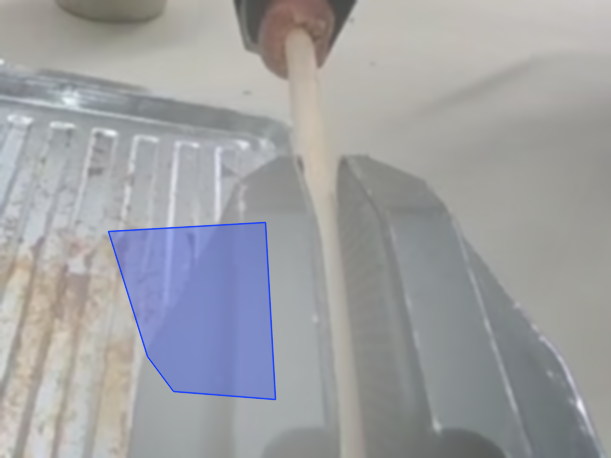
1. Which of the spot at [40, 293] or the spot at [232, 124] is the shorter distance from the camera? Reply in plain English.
The spot at [40, 293] and the spot at [232, 124] differ in depth, and the closer of them is the spot at [40, 293].
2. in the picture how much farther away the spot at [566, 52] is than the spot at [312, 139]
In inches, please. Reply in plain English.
Taking the spot at [312, 139] as the reference, the spot at [566, 52] is farther away by 10.0 in.
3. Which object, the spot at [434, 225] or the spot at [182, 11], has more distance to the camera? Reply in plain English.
Of the two, the spot at [434, 225] and the spot at [182, 11], the farther is the spot at [182, 11].
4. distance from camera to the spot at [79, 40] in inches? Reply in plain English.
In this image, the depth of the spot at [79, 40] is roughly 11.8 in.
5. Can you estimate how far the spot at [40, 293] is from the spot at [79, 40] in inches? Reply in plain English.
From the spot at [79, 40] to the spot at [40, 293] it is 5.9 in.
